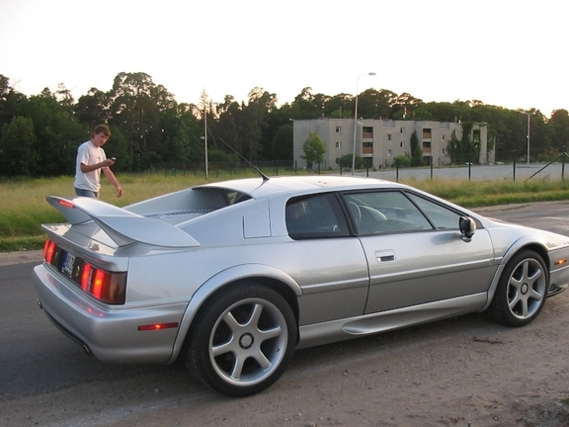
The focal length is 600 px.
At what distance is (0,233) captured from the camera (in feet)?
37.5

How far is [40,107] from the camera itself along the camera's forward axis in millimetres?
78268

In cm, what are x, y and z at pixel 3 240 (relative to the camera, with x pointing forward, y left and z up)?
(1032, 479, -46)

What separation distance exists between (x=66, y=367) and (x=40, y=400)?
0.59 m

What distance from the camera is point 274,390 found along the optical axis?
3.97 metres

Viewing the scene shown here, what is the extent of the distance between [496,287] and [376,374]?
148cm

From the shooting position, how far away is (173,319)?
3.60 meters

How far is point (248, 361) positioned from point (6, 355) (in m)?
2.03

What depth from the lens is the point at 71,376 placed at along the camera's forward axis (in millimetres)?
4269

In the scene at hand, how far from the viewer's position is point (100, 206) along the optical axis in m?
4.16

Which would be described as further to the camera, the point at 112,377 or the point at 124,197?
the point at 124,197

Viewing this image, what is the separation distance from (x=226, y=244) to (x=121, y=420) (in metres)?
1.22

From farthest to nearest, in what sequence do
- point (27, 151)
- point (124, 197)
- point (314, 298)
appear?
1. point (27, 151)
2. point (124, 197)
3. point (314, 298)

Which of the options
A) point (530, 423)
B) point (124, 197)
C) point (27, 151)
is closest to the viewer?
point (530, 423)

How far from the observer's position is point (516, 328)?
514 cm

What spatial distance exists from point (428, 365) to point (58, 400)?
255 cm

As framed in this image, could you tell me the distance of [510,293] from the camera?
5.15 meters

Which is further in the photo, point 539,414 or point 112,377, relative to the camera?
point 112,377

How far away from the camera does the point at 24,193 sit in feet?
80.0

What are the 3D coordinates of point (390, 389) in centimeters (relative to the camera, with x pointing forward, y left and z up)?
(395, -70, -116)

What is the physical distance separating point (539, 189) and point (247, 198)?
66.5ft

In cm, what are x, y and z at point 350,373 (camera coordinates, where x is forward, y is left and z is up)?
(424, -47, -113)
